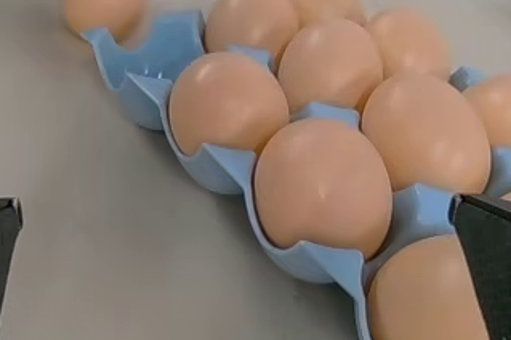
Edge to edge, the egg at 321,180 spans 0.042 m.
